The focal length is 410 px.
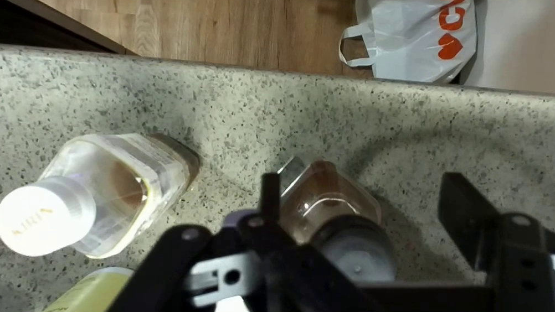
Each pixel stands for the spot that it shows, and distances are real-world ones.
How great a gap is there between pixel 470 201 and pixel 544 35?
2.765 ft

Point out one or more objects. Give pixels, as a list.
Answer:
- Pure Leaf bottle (329, 195)

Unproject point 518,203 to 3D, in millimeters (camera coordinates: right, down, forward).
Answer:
(243, 48, 401)

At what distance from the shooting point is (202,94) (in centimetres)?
38.2

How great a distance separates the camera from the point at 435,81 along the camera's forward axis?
1.038 meters

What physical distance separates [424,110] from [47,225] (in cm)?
33.2

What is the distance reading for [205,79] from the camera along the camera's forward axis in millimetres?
381

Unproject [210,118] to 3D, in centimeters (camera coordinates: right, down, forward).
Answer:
(-6.2, -3.5, 38.3)

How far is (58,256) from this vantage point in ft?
1.269

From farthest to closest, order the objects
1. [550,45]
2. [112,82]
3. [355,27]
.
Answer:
[355,27] → [550,45] → [112,82]

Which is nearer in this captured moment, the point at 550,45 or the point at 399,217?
the point at 399,217

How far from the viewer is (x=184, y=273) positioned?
100 millimetres

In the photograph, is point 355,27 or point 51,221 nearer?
point 51,221

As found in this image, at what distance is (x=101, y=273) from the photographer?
37.2 centimetres

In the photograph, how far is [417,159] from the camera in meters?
0.394

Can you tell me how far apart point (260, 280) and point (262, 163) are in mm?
280

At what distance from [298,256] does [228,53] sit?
3.823ft

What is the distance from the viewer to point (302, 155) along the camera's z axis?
0.389 metres
